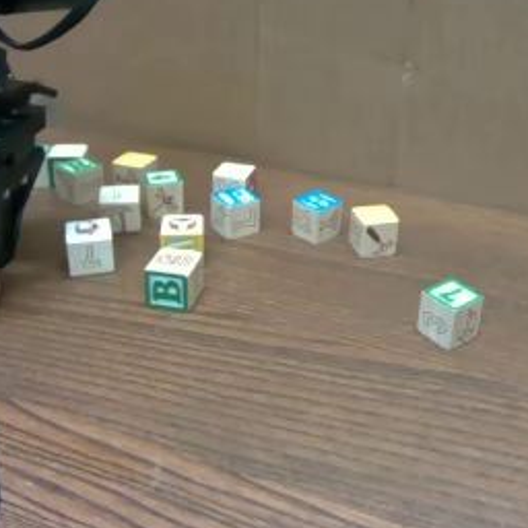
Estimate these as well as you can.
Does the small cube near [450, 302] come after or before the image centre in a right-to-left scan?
before

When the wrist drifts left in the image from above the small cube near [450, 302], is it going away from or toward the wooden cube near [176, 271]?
toward

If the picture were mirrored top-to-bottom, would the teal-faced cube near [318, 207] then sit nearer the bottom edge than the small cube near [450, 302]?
yes

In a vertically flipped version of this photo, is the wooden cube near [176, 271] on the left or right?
left

